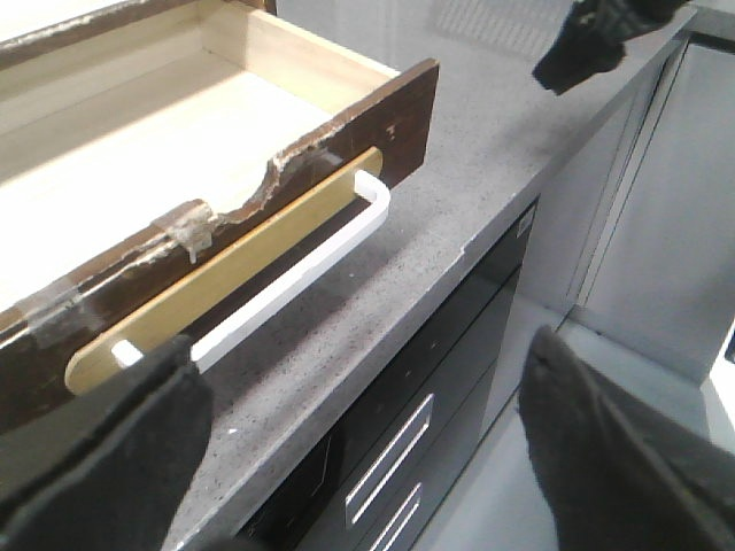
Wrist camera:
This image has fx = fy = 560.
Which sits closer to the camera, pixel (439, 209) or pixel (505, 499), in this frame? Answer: Pixel (439, 209) sits closer.
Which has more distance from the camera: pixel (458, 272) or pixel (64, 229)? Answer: Pixel (458, 272) is further away.
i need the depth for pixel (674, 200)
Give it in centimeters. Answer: I'd estimate 104.8cm.
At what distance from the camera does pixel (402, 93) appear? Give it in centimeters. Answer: It's 32.4cm away.
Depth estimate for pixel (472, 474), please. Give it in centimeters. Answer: I'd say 115.4cm.
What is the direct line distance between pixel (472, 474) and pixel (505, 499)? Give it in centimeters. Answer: Somewhere around 7.7cm.
